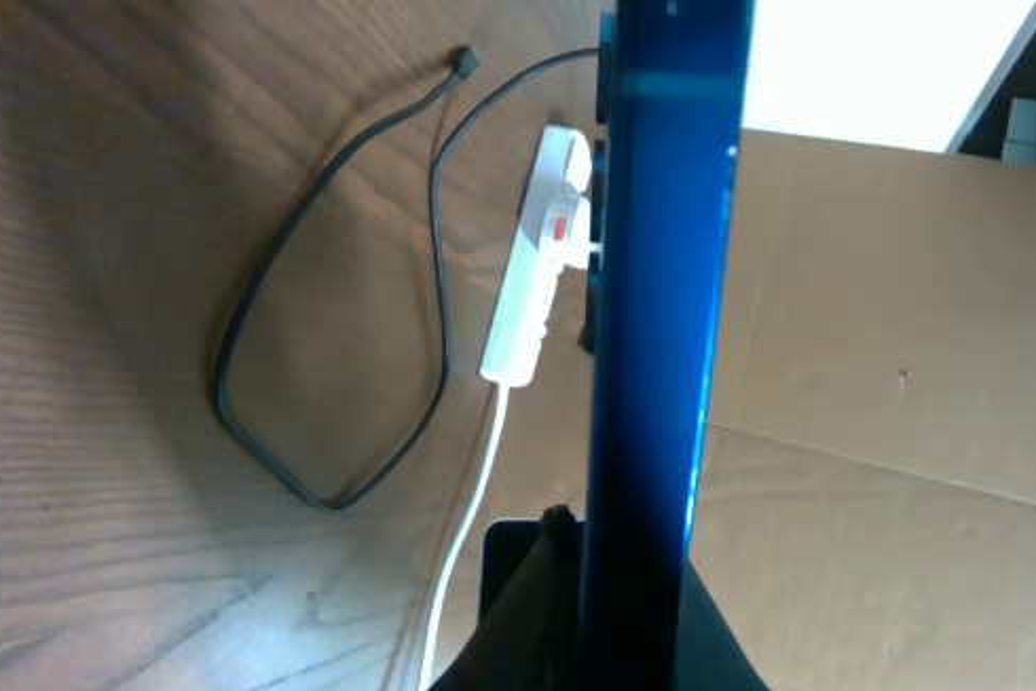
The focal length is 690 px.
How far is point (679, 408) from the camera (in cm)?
6.1
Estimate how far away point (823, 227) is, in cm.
92.7
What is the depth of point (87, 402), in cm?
23.1
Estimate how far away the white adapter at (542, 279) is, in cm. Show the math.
Real size ≈ 20.5 cm
Edges: (515, 386), (580, 134)
Apparent size = √((580 - 515)² + (386 - 134)²) = 260 px
Depth = focal length · real size / apparent size = 690 · 20.5 / 260 = 54.4 cm
